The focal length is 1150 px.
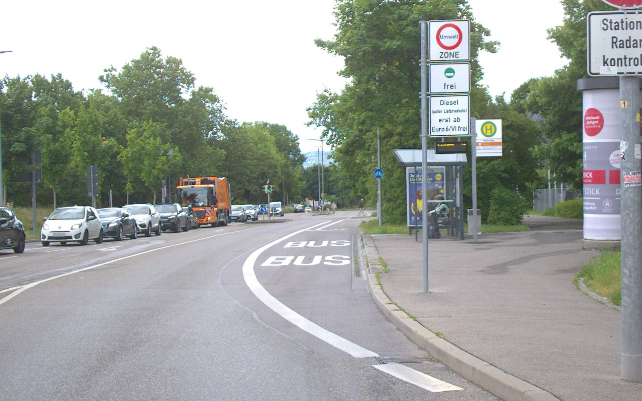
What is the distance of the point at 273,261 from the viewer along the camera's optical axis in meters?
26.7

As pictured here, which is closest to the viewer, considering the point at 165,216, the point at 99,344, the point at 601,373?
the point at 601,373

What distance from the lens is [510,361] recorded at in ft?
31.6

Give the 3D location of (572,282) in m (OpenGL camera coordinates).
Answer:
(4.13, -1.39, -18.64)

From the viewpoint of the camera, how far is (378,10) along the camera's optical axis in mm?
40659

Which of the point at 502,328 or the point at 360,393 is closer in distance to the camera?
the point at 360,393

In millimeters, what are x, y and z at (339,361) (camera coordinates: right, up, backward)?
(193, -1512, -10575)

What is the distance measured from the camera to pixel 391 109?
4151 cm

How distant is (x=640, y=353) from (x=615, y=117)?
57.1ft

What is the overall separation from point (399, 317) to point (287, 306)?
9.24ft

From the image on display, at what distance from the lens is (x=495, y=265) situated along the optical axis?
22437 millimetres

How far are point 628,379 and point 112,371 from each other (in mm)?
4399

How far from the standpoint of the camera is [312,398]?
873cm

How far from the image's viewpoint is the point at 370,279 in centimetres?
2134

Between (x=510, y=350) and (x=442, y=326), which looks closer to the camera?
(x=510, y=350)

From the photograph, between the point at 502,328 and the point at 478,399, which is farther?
the point at 502,328

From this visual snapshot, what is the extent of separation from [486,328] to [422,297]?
155 inches

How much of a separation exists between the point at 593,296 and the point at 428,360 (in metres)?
6.54

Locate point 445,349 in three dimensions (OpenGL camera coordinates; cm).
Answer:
(117, -139, -1052)

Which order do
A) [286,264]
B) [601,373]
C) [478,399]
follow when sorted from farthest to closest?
[286,264]
[601,373]
[478,399]

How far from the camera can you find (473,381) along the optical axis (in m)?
9.07

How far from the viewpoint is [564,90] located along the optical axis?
4468cm

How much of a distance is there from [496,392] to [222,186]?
221ft
